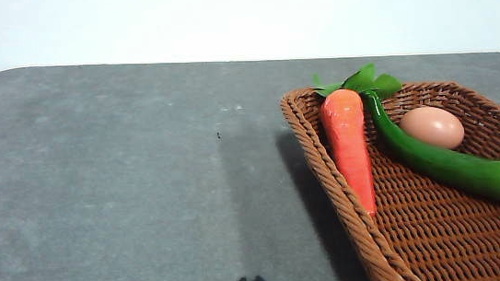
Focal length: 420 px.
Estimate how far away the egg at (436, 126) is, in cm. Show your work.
Actual span ≈ 5.7 cm
Endpoints: (405, 115), (463, 136)
Apparent span = √((463 − 405)² + (136 − 115)²) = 62 px
Distance = focal length × actual span / apparent span = 420 × 5.7 / 62 = 38.6 cm
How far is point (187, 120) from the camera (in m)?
0.520
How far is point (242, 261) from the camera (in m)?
0.309
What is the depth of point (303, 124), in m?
0.356
